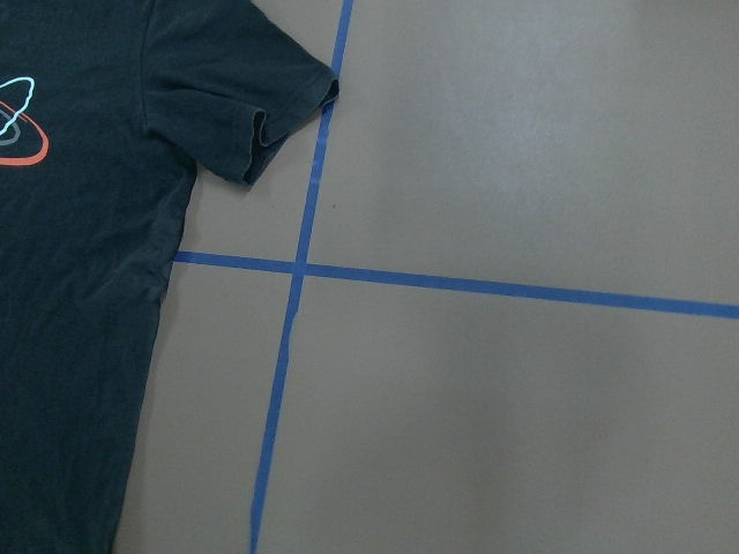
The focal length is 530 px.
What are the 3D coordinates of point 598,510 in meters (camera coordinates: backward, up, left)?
(-0.365, -0.162, -0.156)

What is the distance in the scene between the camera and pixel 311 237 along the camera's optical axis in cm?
44.7

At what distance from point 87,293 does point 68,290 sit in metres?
0.019

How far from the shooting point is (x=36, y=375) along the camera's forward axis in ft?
1.497

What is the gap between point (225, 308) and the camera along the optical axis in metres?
0.445

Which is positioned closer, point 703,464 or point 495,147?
point 703,464

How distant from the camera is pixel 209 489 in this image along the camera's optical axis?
412mm

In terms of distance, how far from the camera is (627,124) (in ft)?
1.391

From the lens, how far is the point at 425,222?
1.420ft

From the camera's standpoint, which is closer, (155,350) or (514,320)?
(514,320)

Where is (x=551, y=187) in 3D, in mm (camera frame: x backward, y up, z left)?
(-422, 69, -143)

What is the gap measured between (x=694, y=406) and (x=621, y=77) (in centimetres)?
26.1

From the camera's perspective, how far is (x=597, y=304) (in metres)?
0.396

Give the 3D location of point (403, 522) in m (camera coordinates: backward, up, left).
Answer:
(-0.384, -0.178, -0.023)

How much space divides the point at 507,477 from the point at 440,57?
34.7cm

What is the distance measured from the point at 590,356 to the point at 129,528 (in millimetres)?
375

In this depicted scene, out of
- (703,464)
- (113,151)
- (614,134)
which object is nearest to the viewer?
(703,464)

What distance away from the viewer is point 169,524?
411 millimetres

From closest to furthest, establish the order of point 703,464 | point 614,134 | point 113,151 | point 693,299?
point 703,464, point 693,299, point 614,134, point 113,151

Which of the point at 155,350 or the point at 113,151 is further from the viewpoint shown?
the point at 113,151

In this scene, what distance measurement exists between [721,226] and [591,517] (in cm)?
23.1

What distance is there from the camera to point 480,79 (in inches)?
17.87

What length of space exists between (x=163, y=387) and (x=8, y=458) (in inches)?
5.71
